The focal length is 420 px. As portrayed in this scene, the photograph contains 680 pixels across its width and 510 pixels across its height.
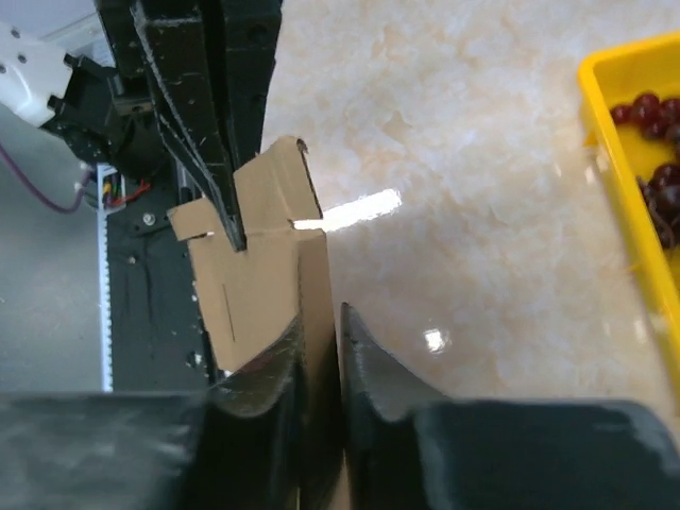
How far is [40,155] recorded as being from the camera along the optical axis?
59.2cm

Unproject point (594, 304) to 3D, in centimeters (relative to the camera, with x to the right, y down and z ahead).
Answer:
(22.4, 4.0, 36.2)

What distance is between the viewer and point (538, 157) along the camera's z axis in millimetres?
410

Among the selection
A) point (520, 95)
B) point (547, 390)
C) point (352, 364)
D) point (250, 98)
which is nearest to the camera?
point (352, 364)

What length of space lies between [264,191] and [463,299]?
0.276 m

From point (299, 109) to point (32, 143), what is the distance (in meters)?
0.414

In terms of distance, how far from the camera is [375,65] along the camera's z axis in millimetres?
490

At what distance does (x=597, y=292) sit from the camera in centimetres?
36.4

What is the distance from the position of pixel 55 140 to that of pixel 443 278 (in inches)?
22.63

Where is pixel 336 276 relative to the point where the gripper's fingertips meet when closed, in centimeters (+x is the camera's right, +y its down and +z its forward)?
(0.0, -0.1, 28.2)

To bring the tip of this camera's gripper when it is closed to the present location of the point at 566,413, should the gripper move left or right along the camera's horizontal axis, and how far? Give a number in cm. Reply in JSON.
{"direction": "right", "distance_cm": 2.2}

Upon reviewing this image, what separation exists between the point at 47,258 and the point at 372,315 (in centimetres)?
43.3

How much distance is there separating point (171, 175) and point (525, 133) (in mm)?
406

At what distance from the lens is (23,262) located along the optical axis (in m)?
0.543

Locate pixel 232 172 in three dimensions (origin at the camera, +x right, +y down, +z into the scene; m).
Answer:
(-0.052, -0.041, 0.199)

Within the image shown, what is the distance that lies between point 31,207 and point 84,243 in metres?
0.121

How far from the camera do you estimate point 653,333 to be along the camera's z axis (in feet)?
1.132

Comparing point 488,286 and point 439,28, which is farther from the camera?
point 439,28

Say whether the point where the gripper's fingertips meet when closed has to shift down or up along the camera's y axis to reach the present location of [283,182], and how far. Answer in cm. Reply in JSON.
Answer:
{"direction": "up", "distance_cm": 4.7}

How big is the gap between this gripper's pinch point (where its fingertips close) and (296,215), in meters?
0.037

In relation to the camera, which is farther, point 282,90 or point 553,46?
point 282,90

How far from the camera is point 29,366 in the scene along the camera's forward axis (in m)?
0.495

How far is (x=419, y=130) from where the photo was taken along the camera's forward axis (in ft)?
1.483

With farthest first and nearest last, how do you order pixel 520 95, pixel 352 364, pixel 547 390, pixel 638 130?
pixel 520 95 → pixel 638 130 → pixel 547 390 → pixel 352 364

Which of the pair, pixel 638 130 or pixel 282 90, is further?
pixel 282 90

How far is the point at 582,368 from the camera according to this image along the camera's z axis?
352mm

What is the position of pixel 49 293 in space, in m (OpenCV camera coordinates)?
(-0.365, 0.044, 0.518)
